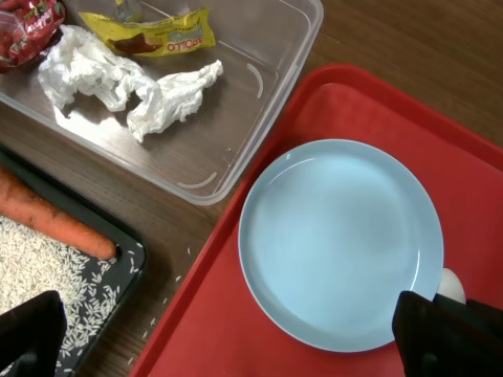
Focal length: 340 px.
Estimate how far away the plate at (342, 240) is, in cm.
31.3
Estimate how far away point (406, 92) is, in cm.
35.8
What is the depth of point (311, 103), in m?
0.345
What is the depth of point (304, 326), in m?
0.296
